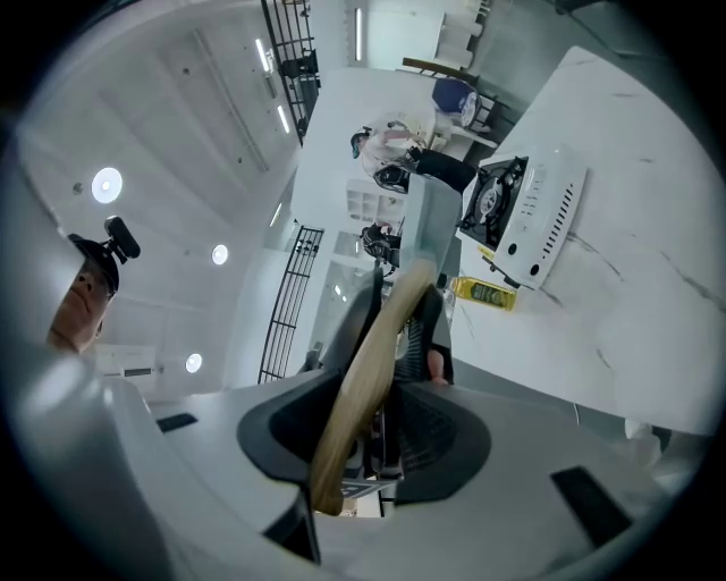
Now determine: the spot at pixel column 306, row 310 or the spot at pixel column 516, row 268, which is farther from the camera? Use a full sentence.

Between the spot at pixel column 516, row 268 and the spot at pixel column 306, row 310, the one that lies farther from the camera is the spot at pixel column 306, row 310.

Please give distance of the spot at pixel column 304, row 253 from the spot at pixel column 279, row 180. Use a full sentence.

As the crow flies, the spot at pixel column 304, row 253 to the spot at pixel column 279, row 180 is 8.7 ft.

How far does the spot at pixel column 304, row 253 lie from the point of view of this shot? Use a full sentence.

The photo places the spot at pixel column 304, row 253 at a depth of 15.4 ft.

How far off is the spot at pixel column 306, row 310 from the spot at pixel column 238, row 365? Use a full sentence.

The spot at pixel column 306, row 310 lies at a distance from the spot at pixel column 238, row 365 of about 8.7 ft.

